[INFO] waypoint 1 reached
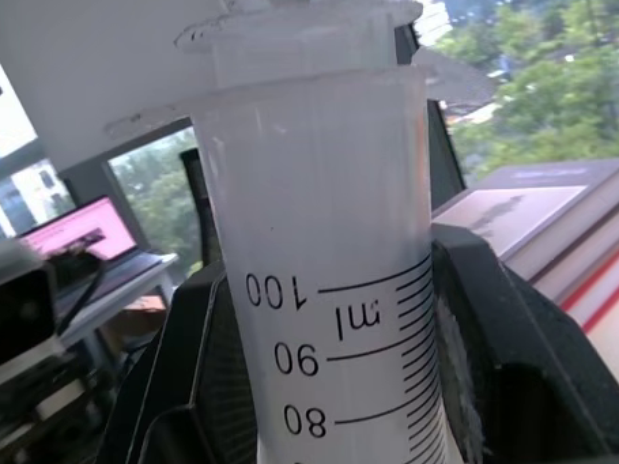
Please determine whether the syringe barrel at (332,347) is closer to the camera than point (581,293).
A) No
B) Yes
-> B
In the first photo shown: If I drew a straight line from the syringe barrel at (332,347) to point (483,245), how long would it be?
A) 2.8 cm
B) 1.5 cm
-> A
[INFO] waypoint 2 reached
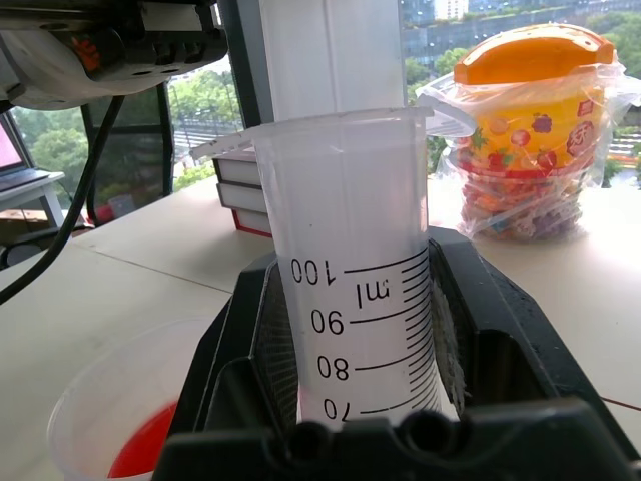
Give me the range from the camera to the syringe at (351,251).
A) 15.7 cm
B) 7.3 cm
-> B
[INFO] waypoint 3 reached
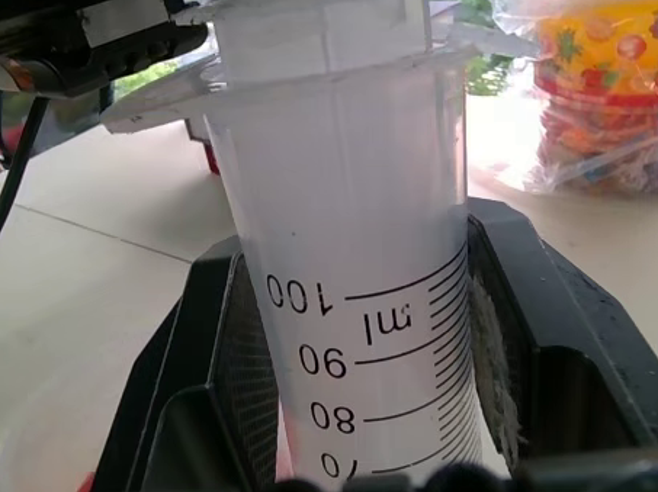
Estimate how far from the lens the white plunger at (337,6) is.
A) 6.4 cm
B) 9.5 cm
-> A
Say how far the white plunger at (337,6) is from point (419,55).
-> 1.1 cm
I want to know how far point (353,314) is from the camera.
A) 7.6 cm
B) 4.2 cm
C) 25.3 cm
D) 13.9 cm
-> A
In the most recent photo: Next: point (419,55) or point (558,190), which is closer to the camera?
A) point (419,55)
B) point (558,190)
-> A
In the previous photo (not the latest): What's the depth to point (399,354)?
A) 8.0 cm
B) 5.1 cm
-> A
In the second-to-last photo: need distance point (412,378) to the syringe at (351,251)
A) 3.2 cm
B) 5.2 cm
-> A
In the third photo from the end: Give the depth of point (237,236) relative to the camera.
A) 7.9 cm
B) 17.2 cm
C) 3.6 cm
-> A
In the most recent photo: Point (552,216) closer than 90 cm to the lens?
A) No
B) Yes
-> B
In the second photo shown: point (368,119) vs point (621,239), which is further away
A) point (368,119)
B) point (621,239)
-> B
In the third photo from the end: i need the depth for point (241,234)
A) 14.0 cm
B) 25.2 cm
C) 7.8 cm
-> C
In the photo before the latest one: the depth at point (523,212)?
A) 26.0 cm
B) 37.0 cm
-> B
